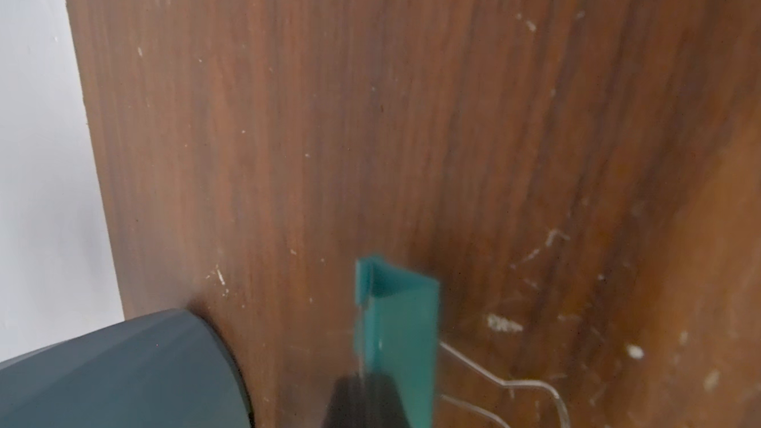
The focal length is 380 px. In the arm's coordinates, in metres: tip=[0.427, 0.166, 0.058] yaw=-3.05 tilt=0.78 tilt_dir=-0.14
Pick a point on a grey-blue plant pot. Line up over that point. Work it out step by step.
Grey-blue plant pot: pixel (78, 419)
Going straight down, the gripper lands at: (434, 326)
Offset right in the picture: about -0.121 m
Offset up in the picture: about -0.065 m
Picture right, in the arm's axes = (cos(yaw), sin(yaw)) = (cos(-3.05), sin(-3.05)) = (-0.996, -0.091)
Picture up, in the arm's axes = (-sin(yaw), cos(yaw)) = (0.091, -0.996)
Move = offset right * picture right + offset up * picture up = -0.121 * (-0.996, -0.091) + (-0.065) * (0.091, -0.996) = (0.115, 0.076) m
Goal = tip + move = (0.427, 0.166) + (0.115, 0.076) = (0.542, 0.242) m
Length of the move = sqrt(0.115^2 + 0.076^2) = 0.138 m
Lined up to begin with (within 0.02 m)? 0.138 >= 0.02, so no
